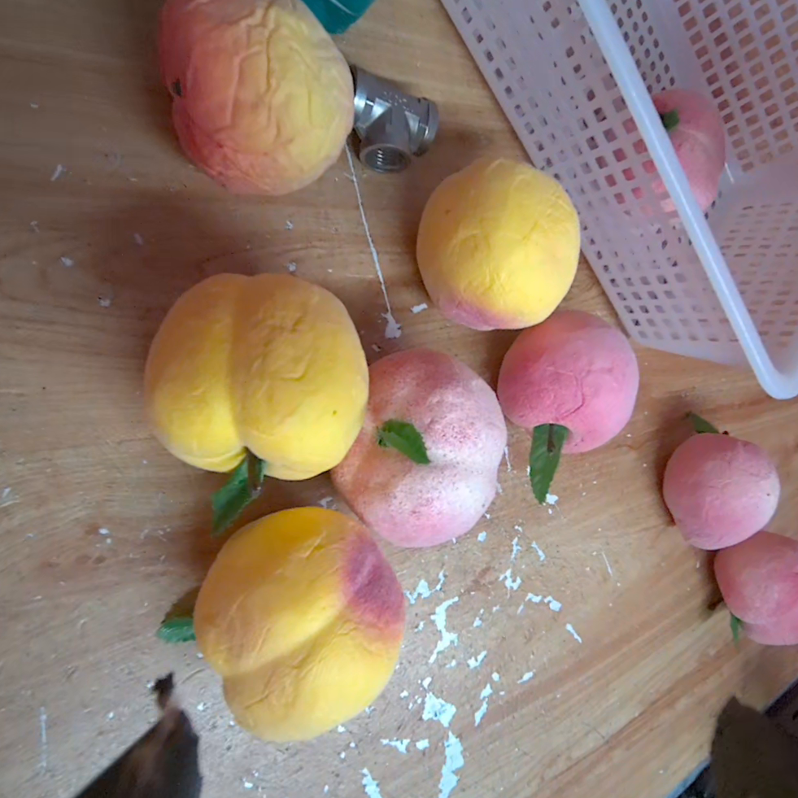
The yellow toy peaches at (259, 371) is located 12.1 centimetres from the end effector's fingertips.
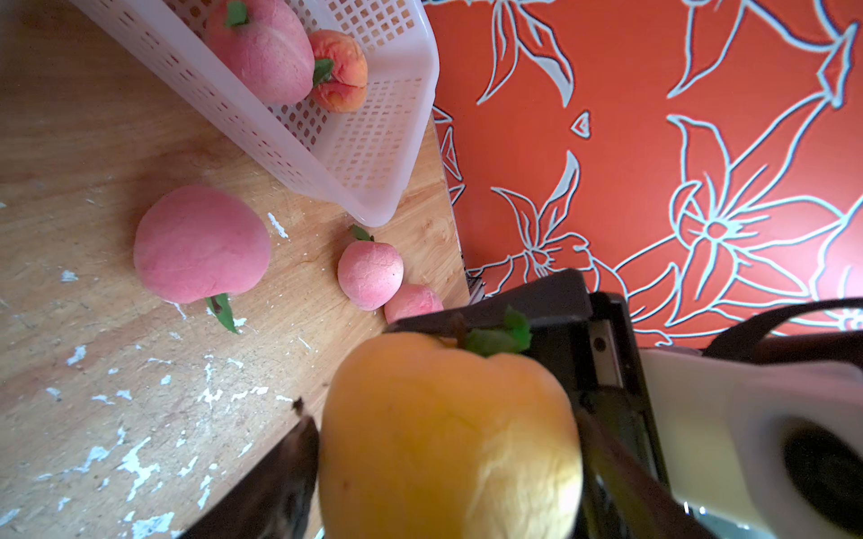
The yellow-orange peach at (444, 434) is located 3.0 centimetres from the end effector's fingertips.
